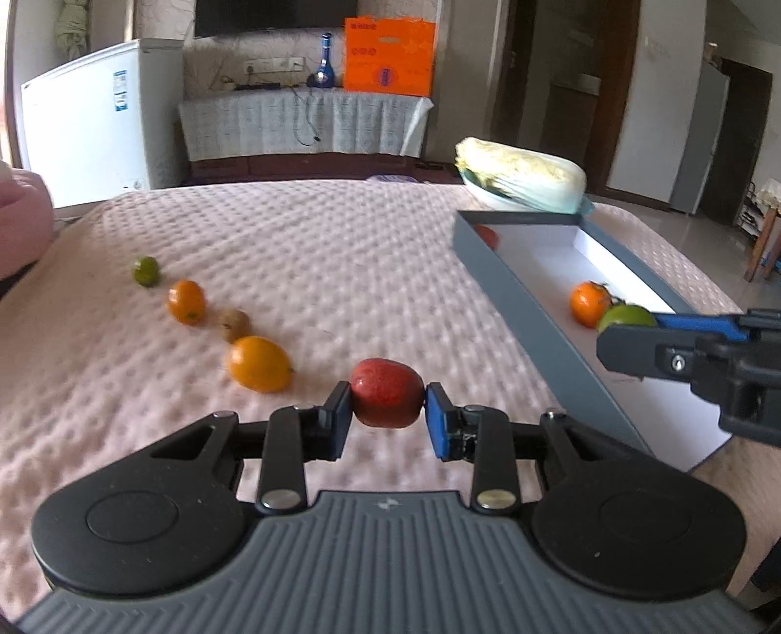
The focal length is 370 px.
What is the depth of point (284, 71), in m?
1.677
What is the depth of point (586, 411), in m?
0.186
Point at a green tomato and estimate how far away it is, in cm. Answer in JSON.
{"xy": [626, 316], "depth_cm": 12.8}
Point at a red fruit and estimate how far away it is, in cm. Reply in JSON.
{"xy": [387, 398], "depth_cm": 14.2}
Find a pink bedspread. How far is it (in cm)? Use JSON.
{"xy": [317, 263], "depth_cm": 32.7}
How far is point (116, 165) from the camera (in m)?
1.264
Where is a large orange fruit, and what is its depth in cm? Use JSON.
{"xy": [258, 363], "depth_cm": 19.6}
